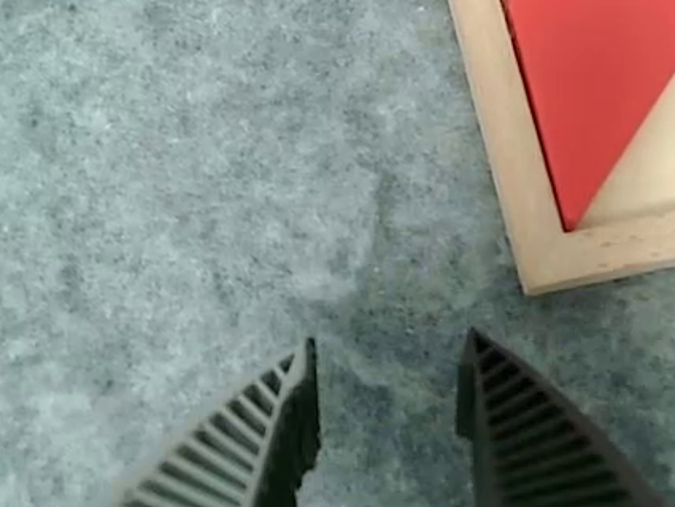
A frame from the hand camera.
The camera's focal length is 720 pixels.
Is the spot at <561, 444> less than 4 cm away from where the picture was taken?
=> No.
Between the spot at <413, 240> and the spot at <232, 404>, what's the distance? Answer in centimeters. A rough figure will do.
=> Straight line: 5 cm.
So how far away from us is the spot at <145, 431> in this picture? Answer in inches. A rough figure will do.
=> I'd say 5 in.
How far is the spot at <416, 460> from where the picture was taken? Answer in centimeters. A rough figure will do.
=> Close to 13 cm.
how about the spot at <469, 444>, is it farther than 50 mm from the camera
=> Yes.
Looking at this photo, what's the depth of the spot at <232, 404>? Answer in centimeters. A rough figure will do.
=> 11 cm from the camera.
